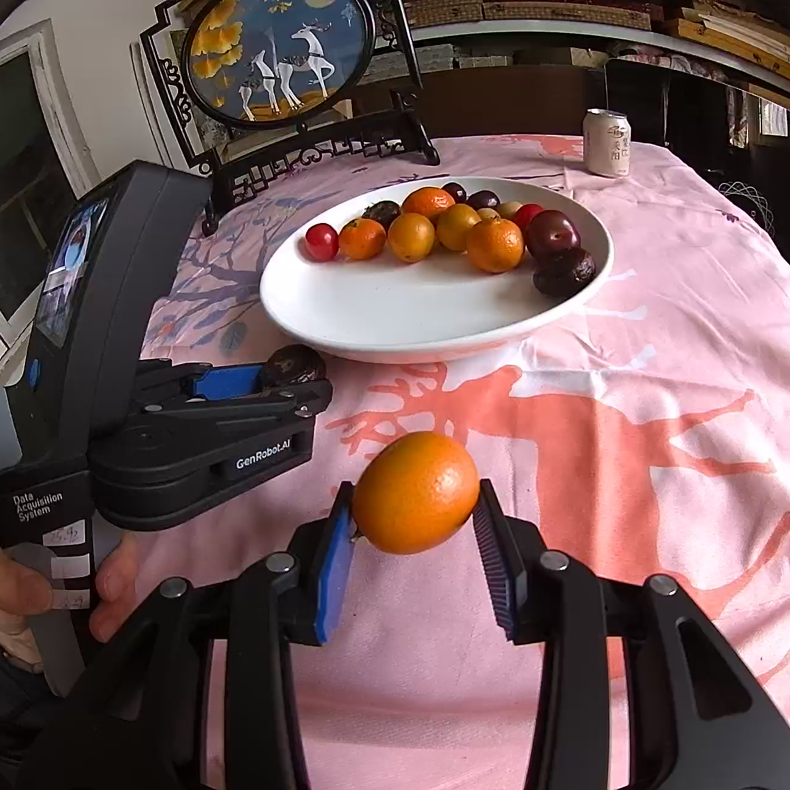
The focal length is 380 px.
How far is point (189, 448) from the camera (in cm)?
8.9
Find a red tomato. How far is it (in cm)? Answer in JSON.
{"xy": [320, 237], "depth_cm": 28.1}
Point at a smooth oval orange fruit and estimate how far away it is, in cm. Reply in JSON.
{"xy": [415, 494], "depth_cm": 9.9}
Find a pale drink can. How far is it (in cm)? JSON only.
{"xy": [607, 132], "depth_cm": 33.2}
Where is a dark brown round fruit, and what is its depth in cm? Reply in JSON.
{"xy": [459, 193], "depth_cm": 30.0}
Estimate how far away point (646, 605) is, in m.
0.061
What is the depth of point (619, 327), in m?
0.203
